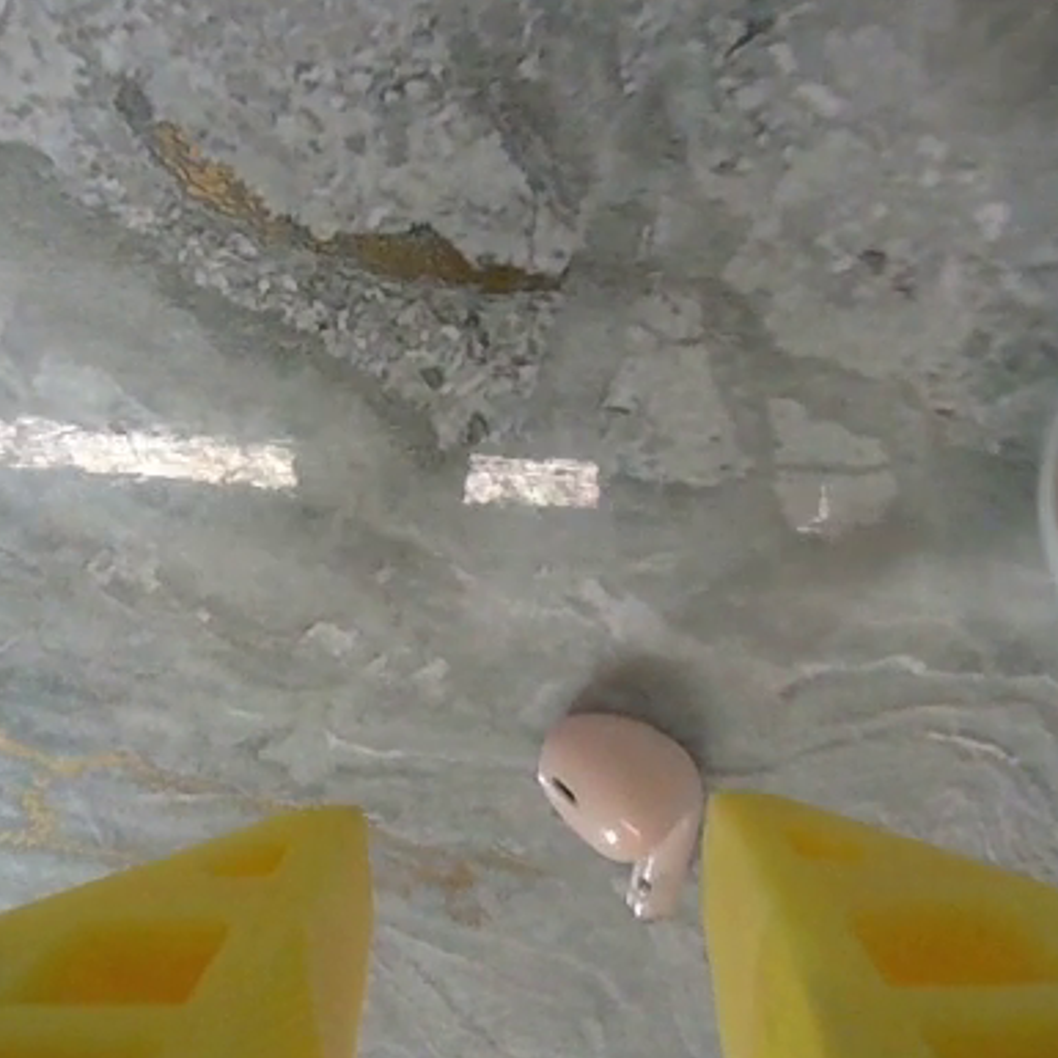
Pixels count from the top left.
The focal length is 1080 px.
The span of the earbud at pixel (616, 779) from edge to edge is 0.6 inches.
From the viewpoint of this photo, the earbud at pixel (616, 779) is 4.5 inches away.
